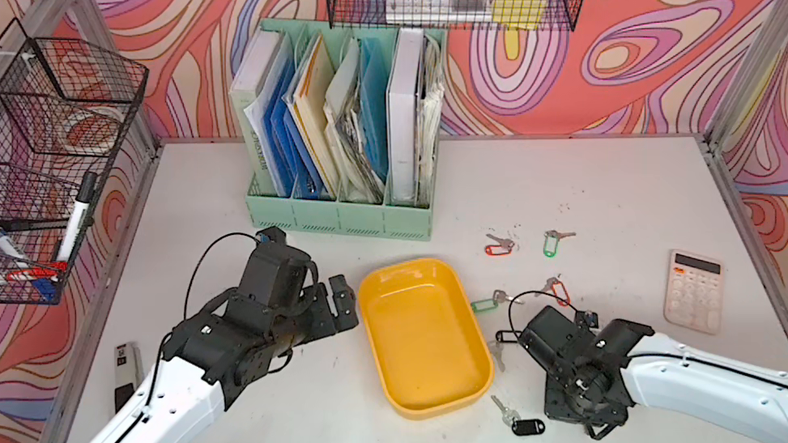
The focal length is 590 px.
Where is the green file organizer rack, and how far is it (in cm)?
(266, 209), 104.7 cm
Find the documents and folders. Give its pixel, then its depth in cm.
(329, 119), 94.6 cm
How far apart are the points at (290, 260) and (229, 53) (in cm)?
63.7
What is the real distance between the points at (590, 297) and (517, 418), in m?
0.256
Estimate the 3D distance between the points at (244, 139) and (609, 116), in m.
0.741
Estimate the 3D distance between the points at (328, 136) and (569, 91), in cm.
51.0
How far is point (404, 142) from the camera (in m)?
0.994
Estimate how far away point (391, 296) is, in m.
0.993
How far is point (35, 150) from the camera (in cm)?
83.6
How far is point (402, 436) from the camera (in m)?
0.855
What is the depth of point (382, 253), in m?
1.066
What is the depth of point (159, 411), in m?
0.493
